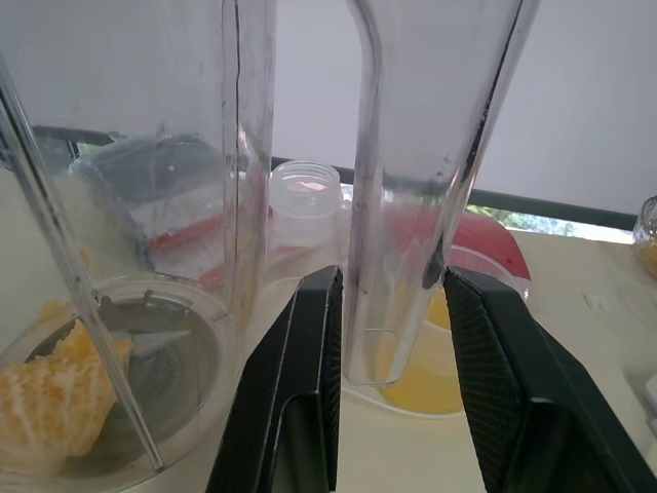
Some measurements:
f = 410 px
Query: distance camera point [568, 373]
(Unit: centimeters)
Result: 6.1 cm
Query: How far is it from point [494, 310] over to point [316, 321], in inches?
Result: 1.2 in
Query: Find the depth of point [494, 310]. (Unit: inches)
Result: 2.8 in
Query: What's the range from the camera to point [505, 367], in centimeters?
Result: 6.2 cm
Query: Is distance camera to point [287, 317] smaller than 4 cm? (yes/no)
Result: no
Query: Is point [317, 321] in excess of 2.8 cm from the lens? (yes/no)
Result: yes
